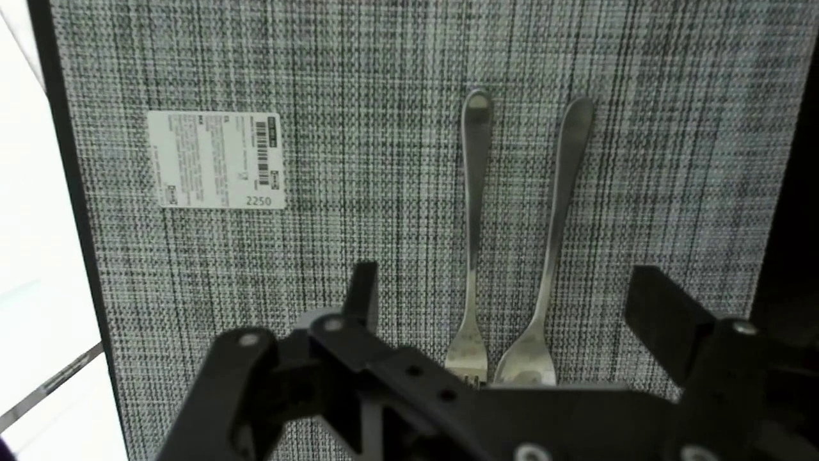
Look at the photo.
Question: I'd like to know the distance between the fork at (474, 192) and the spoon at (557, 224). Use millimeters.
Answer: Just about 43 millimeters.

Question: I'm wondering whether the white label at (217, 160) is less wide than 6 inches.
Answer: Yes.

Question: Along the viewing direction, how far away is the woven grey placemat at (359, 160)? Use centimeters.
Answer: I'd estimate 21.9 centimeters.

